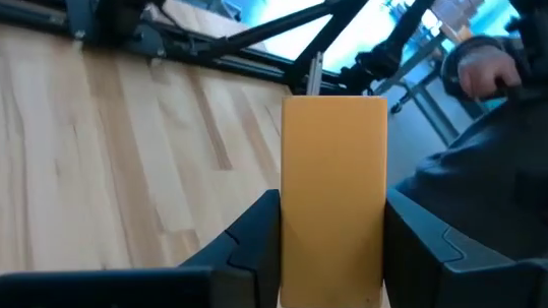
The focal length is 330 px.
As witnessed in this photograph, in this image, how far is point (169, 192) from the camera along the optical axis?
1.362 ft

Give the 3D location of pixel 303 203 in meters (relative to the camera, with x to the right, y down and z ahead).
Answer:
(0.008, 0.014, 0.092)

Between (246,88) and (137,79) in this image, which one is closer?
(137,79)

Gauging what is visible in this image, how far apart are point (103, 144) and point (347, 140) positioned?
1.249 feet

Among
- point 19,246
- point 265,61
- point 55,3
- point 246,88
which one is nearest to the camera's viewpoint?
point 19,246

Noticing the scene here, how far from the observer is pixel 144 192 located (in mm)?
396

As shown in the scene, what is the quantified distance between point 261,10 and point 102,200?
7.954ft

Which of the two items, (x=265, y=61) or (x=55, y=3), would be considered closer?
(x=55, y=3)

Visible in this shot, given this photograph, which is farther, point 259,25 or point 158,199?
point 259,25

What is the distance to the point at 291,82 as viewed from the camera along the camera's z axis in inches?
29.13

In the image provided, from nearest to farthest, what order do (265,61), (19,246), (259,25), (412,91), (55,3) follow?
(19,246) → (55,3) → (259,25) → (265,61) → (412,91)

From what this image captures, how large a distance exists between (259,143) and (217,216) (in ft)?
0.570

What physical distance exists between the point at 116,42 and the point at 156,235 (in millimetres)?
292

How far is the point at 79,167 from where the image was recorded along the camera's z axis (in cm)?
37.0

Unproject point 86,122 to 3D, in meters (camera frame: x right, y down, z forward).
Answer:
(-0.224, -0.038, 0.406)

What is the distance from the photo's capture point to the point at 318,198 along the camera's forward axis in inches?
3.60

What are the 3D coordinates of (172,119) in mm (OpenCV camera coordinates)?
(-147, -50, 487)

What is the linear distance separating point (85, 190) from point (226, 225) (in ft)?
0.542

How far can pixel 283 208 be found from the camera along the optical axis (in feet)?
0.304

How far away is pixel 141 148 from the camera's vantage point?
16.87 inches

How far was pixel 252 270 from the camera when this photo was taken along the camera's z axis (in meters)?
0.064

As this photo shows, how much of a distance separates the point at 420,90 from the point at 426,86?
6.9cm

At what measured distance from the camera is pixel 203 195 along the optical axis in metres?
0.441
